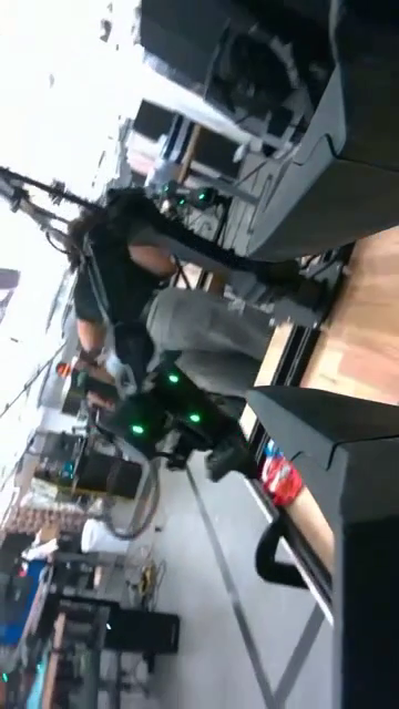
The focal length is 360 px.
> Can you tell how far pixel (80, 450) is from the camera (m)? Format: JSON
{"answer_m": 5.31}
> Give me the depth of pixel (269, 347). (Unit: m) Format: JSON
{"answer_m": 0.83}
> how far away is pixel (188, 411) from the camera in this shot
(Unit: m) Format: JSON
{"answer_m": 0.47}
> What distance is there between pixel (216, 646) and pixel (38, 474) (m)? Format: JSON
{"answer_m": 3.70}
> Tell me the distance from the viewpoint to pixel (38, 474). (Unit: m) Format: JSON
{"answer_m": 5.10}
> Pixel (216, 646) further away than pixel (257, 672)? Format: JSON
{"answer": true}
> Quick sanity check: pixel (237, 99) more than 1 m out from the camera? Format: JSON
{"answer": true}
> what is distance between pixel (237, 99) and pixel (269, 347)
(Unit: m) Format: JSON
{"answer_m": 2.02}
